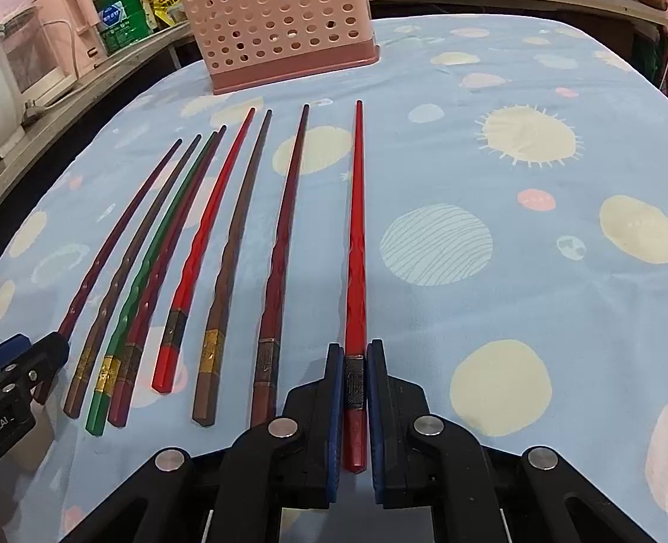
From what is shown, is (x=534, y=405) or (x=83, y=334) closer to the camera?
(x=534, y=405)

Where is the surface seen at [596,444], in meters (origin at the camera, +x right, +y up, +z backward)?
(0.083, -0.057, -0.086)

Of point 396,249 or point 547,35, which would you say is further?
point 547,35

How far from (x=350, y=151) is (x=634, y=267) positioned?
0.169m

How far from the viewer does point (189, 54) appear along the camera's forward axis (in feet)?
2.108

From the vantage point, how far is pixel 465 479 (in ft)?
0.182

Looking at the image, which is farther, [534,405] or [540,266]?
[540,266]

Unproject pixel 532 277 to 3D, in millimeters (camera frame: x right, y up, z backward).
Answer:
(79, -3, -132)

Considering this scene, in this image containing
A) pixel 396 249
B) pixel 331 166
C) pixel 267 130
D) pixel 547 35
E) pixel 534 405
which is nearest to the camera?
pixel 534 405

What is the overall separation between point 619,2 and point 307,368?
2.840ft

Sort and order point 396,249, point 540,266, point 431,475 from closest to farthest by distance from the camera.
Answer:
point 431,475 → point 540,266 → point 396,249

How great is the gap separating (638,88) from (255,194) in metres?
0.339

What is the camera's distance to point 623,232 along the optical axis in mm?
131

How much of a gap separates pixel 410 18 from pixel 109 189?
0.444 metres

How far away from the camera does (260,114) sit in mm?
284

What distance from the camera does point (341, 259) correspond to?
16.2cm

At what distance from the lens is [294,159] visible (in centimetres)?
22.0

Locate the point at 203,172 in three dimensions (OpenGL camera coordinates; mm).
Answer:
(-92, 68, -240)

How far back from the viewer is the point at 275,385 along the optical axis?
13.0 cm

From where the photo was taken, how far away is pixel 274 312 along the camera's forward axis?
148 millimetres

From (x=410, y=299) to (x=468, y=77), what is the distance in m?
0.216

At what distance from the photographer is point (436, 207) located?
0.555ft

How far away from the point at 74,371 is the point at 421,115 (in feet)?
0.865
